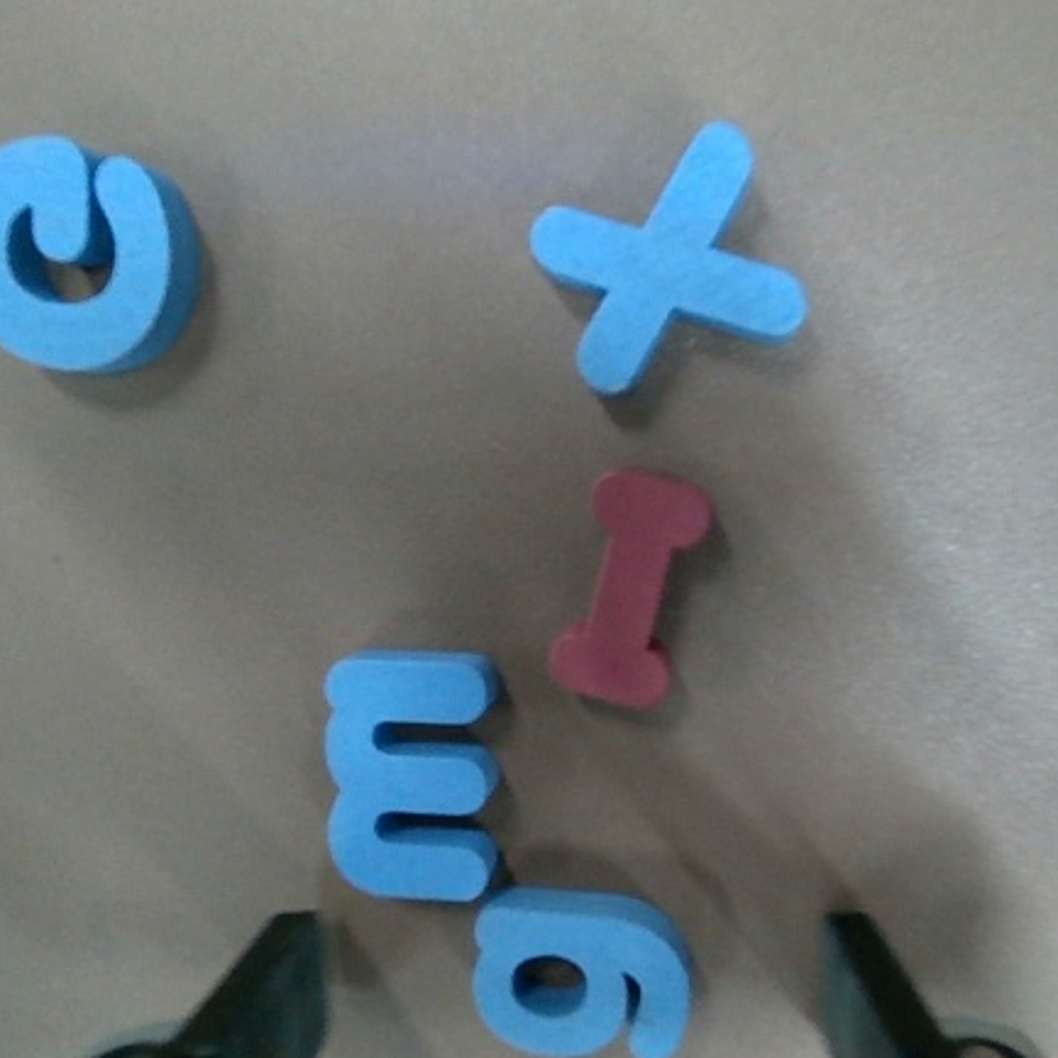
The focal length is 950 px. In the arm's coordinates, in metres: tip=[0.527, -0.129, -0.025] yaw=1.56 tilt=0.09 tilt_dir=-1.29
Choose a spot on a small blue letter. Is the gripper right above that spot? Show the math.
Small blue letter: pixel (621, 941)
Going straight down, the gripper lands at: (573, 934)
Error right in the picture ~ 0.010 m
Error up in the picture ~ 0.011 m
Picture right, in the arm's axes = (cos(yaw), sin(yaw)) = (cos(1.56), sin(1.56)) = (0.011, 1.000)
Picture up, in the arm's axes = (-sin(yaw), cos(yaw)) = (-1.000, 0.011)
Move = error right * picture right + error up * picture up = 0.010 * (0.011, 1.000) + 0.011 * (-1.000, 0.011) = (-0.011, 0.010) m
Target = tip + move = (0.527, -0.129) + (-0.011, 0.010) = (0.516, -0.119) m
Distance to move = sqrt((-0.011)**2 + 0.010**2) = 0.015 m
Lined up (within 0.02 m)? 0.015 < 0.02, so yes
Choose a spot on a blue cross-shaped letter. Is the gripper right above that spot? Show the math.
Blue cross-shaped letter: pixel (656, 269)
Going straight down, the gripper lands at: (573, 934)
Error right in the picture ~ 0.017 m
Error up in the picture ~ 0.106 m
Picture right, in the arm's axes = (cos(yaw), sin(yaw)) = (cos(1.56), sin(1.56)) = (0.011, 1.000)
Picture up, in the arm's axes = (-sin(yaw), cos(yaw)) = (-1.000, 0.011)
Move = error right * picture right + error up * picture up = 0.017 * (0.011, 1.000) + 0.106 * (-1.000, 0.011) = (-0.106, 0.018) m
Target = tip + move = (0.527, -0.129) + (-0.106, 0.018) = (0.421, -0.111) m
Distance to move = sqrt((-0.106)**2 + 0.018**2) = 0.108 m
Lined up (within 0.02 m)? 0.108 >= 0.02, so no
